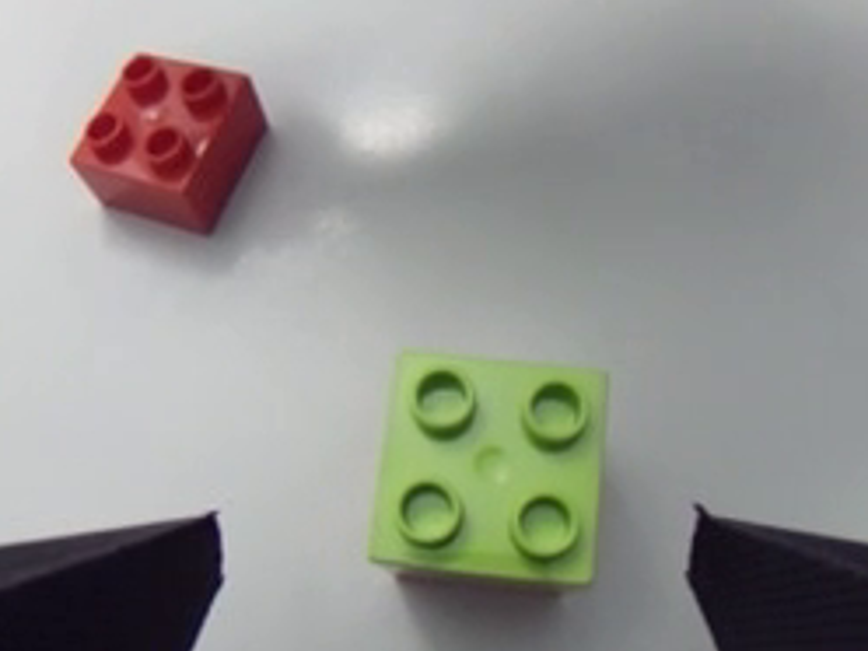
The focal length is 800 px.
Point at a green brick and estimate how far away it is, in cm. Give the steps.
Position in the image: (491, 463)
Endpoints: (381, 459), (601, 480)
Apparent span = √((601 − 381)² + (480 − 459)²) = 221 px
True span ≈ 3.1 cm
Depth = focal length × true span / apparent span = 800 × 3.1 / 221 = 11.2 cm
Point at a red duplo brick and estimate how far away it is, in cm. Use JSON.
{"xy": [173, 138], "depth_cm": 15.5}
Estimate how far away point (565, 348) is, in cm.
15.6
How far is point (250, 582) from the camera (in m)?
0.141
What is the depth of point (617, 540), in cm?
14.2
